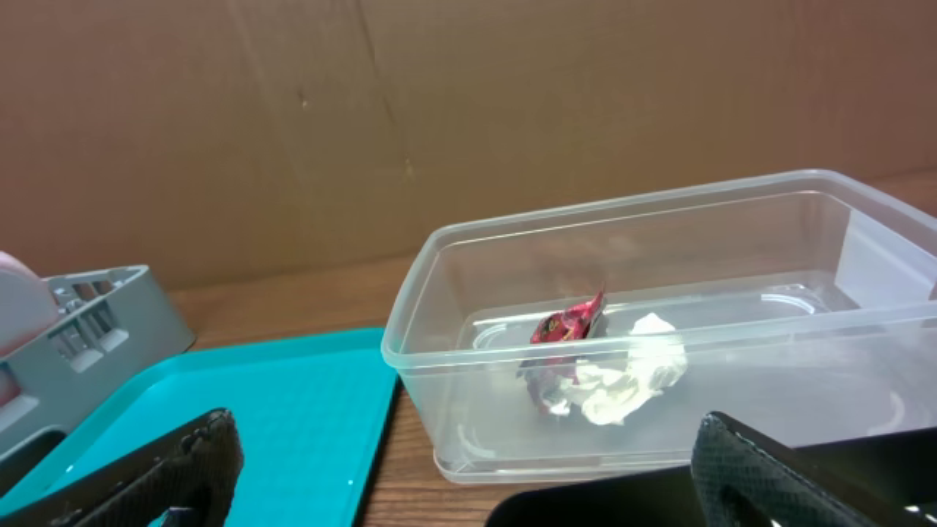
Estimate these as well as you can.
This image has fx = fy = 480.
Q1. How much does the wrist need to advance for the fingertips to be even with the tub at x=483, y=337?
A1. 30.1 cm ahead.

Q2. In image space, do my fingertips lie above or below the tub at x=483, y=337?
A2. In the photo, the fingertips are below the tub at x=483, y=337.

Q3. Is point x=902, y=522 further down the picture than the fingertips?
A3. Yes.

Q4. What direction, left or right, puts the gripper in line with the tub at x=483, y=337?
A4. I'm going with right.

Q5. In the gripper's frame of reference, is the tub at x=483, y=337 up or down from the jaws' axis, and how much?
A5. Move the gripper 17.6 cm down.

